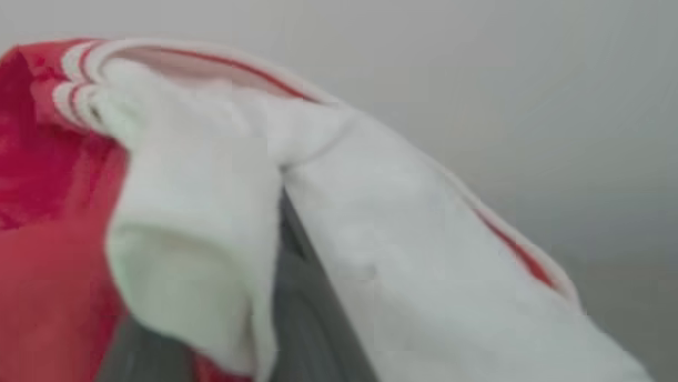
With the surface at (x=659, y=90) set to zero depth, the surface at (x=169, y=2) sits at -65mm.
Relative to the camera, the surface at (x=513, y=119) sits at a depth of 509mm.
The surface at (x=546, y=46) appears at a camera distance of 462mm.
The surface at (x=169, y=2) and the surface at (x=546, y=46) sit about 307mm from each other.
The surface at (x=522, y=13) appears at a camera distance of 445mm.
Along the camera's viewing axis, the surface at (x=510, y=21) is 449mm out.
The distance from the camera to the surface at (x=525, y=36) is 456mm.
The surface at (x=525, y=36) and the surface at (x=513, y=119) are 80mm apart.
